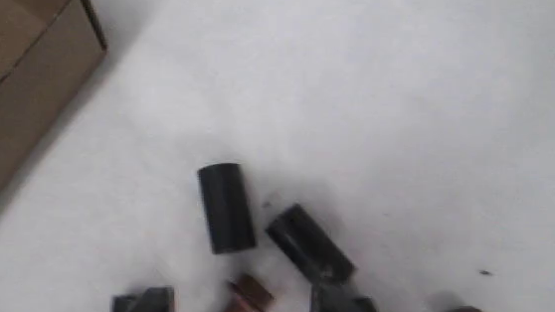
How wide does the sleeves measure in mm? Number only. -> 20
Could you tell me how long the sleeves is in the real world in mm? Number only. -> 38
depth from camera for the sleeves
Measure in mm. Number only. -> 207
